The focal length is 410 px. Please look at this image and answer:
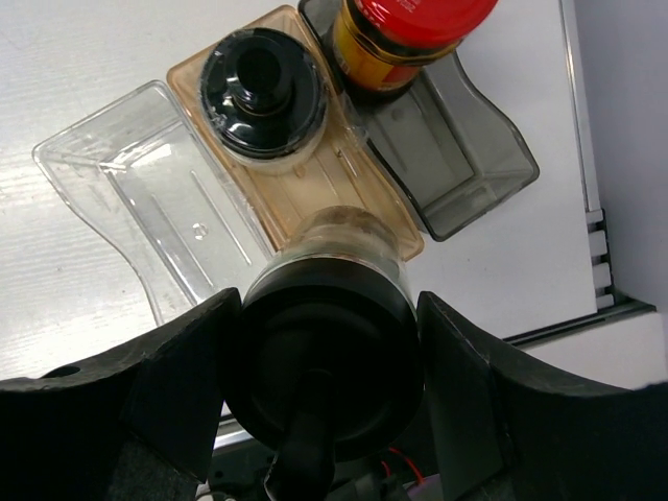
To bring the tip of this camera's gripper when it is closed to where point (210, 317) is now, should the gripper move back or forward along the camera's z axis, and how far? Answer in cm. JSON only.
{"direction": "back", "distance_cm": 3.5}

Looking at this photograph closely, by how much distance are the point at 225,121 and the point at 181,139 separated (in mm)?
124

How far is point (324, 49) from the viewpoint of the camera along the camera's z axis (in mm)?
234

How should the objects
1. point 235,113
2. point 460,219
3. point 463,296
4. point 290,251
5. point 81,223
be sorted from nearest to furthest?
point 290,251 < point 235,113 < point 460,219 < point 81,223 < point 463,296

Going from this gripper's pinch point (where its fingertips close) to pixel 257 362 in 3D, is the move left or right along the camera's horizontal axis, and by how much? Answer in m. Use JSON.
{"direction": "left", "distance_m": 0.018}

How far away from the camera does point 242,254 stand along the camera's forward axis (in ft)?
0.977

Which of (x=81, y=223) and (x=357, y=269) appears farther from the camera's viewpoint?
(x=81, y=223)

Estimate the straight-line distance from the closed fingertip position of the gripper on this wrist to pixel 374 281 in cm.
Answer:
3.3

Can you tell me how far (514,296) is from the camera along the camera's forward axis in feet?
1.089

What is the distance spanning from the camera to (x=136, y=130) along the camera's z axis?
27.6 centimetres

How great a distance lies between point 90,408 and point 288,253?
86 millimetres

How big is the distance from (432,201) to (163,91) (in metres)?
0.203

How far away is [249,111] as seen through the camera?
0.166 m

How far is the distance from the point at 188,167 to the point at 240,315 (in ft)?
0.664

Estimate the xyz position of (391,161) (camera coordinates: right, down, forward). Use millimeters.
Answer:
(36, -64, 302)

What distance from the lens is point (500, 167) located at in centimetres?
28.9

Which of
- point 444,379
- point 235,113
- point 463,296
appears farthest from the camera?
point 463,296

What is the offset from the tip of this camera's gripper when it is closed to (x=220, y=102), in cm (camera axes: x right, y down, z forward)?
(-4.6, -8.0, 2.3)

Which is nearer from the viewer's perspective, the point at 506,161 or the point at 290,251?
the point at 290,251

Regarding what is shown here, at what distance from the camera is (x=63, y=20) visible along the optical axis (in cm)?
26.2

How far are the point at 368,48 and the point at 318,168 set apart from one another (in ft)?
0.364

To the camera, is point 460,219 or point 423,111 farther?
point 423,111

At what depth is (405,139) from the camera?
0.991 feet

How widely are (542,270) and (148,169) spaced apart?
1.013ft

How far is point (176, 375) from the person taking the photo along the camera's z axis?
9.2 cm

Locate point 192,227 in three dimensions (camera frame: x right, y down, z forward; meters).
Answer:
(-0.106, -0.015, 0.290)

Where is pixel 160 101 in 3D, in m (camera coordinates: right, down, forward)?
(-0.123, -0.099, 0.276)
